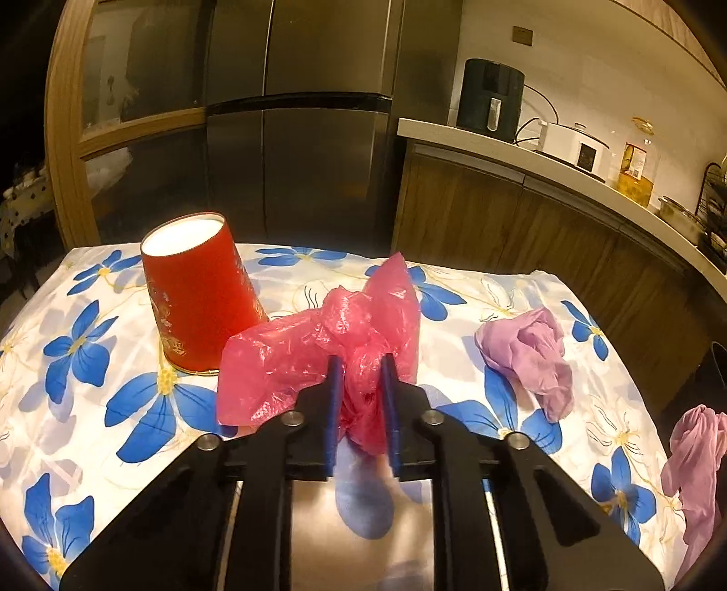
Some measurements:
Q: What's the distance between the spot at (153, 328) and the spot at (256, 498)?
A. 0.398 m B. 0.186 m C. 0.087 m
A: B. 0.186 m
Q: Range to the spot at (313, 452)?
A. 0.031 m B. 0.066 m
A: B. 0.066 m
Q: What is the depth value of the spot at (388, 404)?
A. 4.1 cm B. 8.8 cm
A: B. 8.8 cm
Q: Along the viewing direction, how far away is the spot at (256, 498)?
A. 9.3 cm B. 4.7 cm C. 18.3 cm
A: B. 4.7 cm
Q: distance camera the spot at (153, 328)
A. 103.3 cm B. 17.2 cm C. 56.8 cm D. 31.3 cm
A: B. 17.2 cm
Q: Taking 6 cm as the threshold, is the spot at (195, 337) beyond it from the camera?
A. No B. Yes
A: B. Yes
